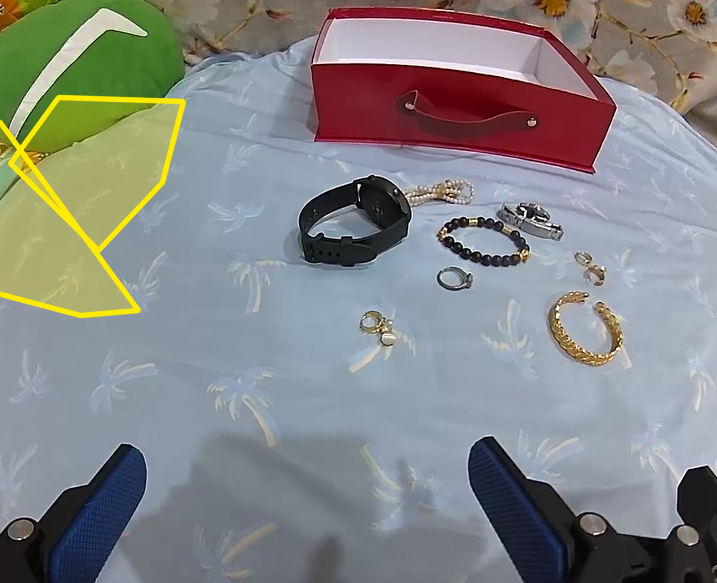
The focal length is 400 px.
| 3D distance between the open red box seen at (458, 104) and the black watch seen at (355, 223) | 17.4 centimeters |
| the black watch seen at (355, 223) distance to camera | 31.0 centimeters |
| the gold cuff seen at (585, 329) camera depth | 24.8 centimeters |
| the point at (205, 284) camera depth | 26.6 centimeters |
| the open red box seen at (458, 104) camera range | 35.5 centimeters |
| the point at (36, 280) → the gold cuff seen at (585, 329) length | 45.1 centimeters |
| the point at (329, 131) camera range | 39.9 centimeters |
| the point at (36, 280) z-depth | 26.9 centimeters |
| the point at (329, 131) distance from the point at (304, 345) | 26.1 centimeters |
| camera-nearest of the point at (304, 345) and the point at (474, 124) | the point at (304, 345) |
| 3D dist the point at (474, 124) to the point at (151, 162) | 34.2 centimeters |
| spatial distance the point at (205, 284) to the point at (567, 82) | 50.5 centimeters |
